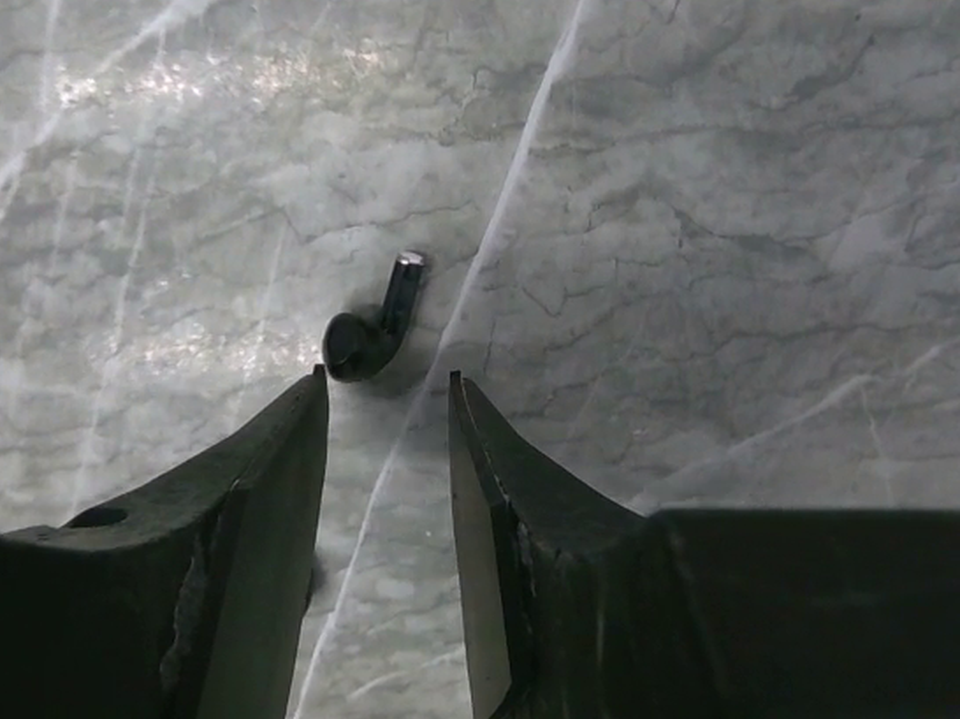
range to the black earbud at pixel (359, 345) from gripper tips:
0.012 m
